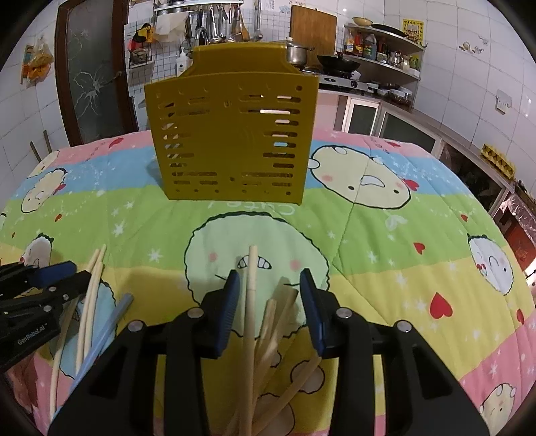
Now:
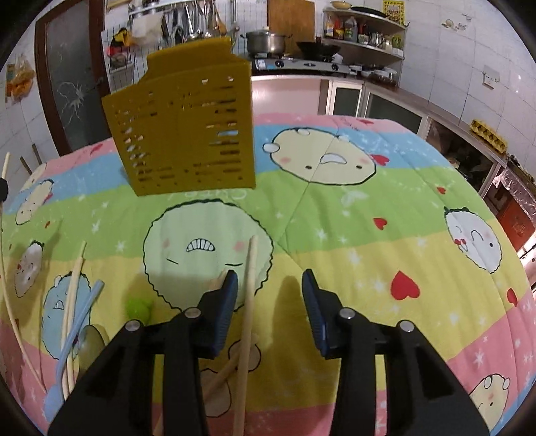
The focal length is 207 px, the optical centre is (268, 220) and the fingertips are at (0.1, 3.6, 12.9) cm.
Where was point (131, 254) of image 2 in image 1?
[168, 265]
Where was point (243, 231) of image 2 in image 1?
[298, 250]
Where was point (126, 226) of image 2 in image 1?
[158, 232]
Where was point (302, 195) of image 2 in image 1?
[348, 215]
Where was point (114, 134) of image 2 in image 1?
[153, 127]
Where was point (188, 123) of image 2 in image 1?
[242, 127]
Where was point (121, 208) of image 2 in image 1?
[149, 211]
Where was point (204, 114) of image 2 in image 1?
[262, 121]
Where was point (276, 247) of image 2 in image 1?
[331, 267]
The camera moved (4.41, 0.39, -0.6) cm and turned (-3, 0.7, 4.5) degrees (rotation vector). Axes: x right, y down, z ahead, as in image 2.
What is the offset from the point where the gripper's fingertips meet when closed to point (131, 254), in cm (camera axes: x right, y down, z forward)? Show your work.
Match in image 1: (168, 265)
Lens distortion: too large to triangulate
Depth ~ 15.3 cm
Right of the camera ~ -12.2 cm
Down from the camera ~ 3.0 cm
Offset = (right, down, depth) - fingertips = (-12.2, 3.0, 15.3) - (0.1, 3.6, 12.9) = (-12.3, -0.6, 2.4) cm
Between the fingers? no
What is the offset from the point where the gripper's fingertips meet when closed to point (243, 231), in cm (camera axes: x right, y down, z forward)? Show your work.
Match in image 1: (298, 250)
Lens distortion: small
Corrected for the turn = (298, 250) rotated by (3, -0.7, -4.5) degrees = (297, 237)
Disparity in x = 297 - 243 = 54 px
Pixels from centre = 297 - 268 = 29 px
Depth = (focal length * move right - pixels from centre * move ahead) / disparity = (207 * 4.41 - 29 * (-0.6)) / 54 = (912.87 - (-17.4)) / 54 = 930.27 / 54 = 17.2 cm
Right of the camera = (x - centre x) * depth / focal length = (243 - 268) * 17.2 / 207 = -2.1 cm
Down from the camera = (y - centre y) * depth / focal length = (231 - 220) * 17.2 / 207 = 0.9 cm
Offset = (right, down, depth) - fingertips = (-2.1, 0.9, 17.2) - (0.1, 3.6, 12.9) = (-2.2, -2.7, 4.3) cm
Between the fingers? no
